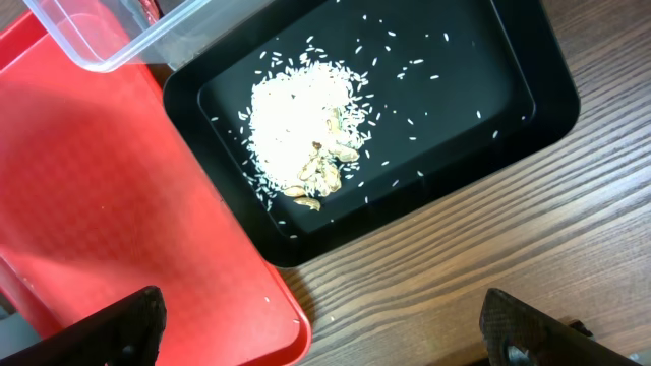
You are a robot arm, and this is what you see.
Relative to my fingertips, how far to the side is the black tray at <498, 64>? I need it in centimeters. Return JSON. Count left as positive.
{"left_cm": -13.9}
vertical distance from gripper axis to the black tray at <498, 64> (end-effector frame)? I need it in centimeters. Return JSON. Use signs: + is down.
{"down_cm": -4.8}
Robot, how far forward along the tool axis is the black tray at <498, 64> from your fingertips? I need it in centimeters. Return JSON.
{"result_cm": 20.4}
